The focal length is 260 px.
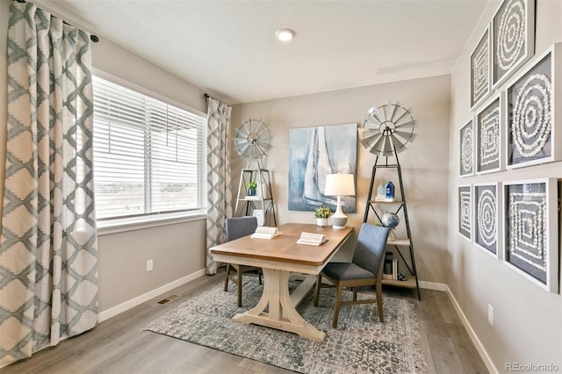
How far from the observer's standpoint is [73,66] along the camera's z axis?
6.93 ft

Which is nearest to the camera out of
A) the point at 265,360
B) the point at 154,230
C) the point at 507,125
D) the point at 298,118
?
the point at 507,125

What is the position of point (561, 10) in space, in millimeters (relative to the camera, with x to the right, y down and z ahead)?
(1197, -755, 1098)

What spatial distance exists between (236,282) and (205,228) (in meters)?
1.07

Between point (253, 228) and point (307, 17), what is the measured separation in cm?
234

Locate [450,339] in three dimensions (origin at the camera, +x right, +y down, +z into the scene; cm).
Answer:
(138, 125, 210)

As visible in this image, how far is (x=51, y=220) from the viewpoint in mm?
1986

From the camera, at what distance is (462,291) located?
8.03 ft

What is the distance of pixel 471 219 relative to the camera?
6.84 feet

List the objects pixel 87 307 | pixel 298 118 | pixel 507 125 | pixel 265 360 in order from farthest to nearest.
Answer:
pixel 298 118 → pixel 87 307 → pixel 265 360 → pixel 507 125

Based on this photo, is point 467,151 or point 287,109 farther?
point 287,109

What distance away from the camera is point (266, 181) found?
4016mm

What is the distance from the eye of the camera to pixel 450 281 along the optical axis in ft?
9.48

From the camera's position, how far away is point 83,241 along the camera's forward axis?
2168 millimetres

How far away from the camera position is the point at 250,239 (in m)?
2.53

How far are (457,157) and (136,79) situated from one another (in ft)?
11.4

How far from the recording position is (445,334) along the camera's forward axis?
2.17 meters

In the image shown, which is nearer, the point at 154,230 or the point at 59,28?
the point at 59,28

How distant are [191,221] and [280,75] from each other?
87.5 inches

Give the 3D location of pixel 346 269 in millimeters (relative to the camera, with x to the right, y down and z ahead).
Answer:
(612, 768, 2406)

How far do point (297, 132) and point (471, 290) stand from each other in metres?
2.70

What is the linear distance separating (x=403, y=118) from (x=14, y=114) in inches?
145

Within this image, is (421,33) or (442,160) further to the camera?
(442,160)
